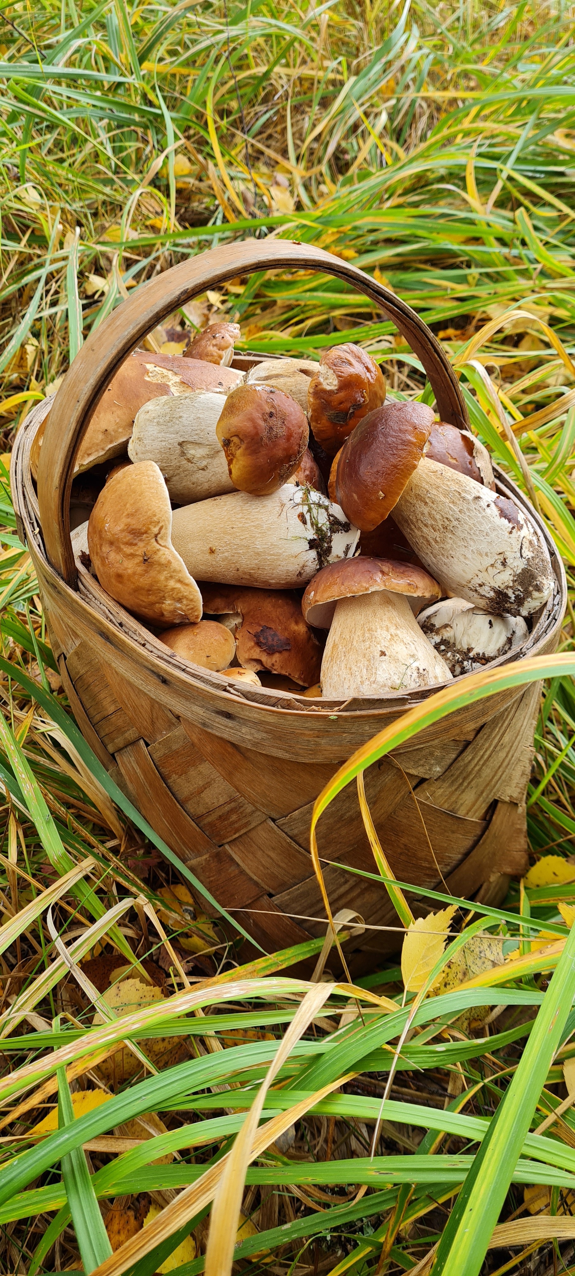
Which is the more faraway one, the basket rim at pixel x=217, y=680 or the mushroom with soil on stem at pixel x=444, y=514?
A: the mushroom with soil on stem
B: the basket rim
A: the mushroom with soil on stem
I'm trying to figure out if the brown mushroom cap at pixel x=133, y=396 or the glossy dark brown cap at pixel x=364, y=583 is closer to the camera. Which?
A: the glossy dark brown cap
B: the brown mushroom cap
A: the glossy dark brown cap
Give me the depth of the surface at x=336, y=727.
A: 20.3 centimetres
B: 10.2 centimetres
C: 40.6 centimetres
C: 40.6 centimetres
